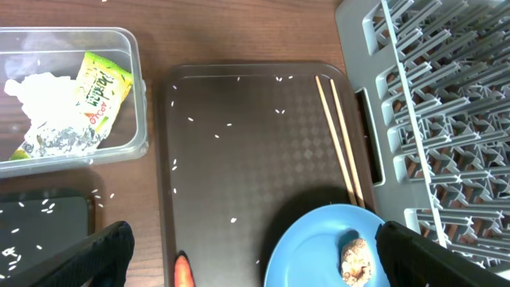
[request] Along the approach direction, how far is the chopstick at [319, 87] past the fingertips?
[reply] 13.3 in
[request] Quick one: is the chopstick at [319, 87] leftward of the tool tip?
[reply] no
